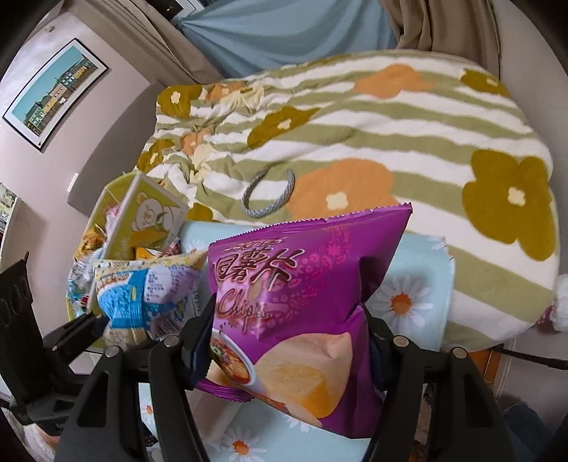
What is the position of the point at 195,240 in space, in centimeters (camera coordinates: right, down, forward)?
(-13.8, -0.3, 32.0)

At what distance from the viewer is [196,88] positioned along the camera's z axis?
87.5 centimetres

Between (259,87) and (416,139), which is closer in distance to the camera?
(416,139)

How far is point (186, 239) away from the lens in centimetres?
33.1

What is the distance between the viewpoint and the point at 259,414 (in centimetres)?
17.1

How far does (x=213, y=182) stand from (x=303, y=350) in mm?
645

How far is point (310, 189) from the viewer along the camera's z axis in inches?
18.93

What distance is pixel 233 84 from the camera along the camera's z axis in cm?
94.1

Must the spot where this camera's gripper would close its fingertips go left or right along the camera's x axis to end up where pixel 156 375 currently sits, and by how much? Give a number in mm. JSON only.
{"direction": "left", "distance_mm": 40}

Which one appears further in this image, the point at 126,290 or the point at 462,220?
the point at 462,220

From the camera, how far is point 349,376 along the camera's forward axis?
0.066m

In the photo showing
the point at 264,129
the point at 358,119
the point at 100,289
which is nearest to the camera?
the point at 100,289

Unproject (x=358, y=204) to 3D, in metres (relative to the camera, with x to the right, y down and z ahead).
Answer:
(0.148, -0.073, 0.411)

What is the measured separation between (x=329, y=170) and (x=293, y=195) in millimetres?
104

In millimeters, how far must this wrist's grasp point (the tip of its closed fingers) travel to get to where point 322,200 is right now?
355

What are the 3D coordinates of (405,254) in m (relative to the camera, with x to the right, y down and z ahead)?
(0.111, 0.012, 0.178)

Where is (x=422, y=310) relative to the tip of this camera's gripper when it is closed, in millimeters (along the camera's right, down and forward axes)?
(116, 21, 21)

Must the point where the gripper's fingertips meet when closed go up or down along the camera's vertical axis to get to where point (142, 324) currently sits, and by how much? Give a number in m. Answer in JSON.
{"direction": "down", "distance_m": 0.019}

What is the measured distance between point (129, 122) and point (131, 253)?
1.352 m

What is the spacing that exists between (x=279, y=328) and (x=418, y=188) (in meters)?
0.418

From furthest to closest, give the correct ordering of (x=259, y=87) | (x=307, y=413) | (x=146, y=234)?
(x=259, y=87)
(x=146, y=234)
(x=307, y=413)

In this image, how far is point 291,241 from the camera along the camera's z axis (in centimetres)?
9.1

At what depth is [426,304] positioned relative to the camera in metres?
0.150

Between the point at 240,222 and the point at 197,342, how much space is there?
488mm

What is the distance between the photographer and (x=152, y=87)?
1.058 m

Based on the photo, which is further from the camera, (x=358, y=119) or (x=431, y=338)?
(x=358, y=119)

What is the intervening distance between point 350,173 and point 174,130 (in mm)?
1050
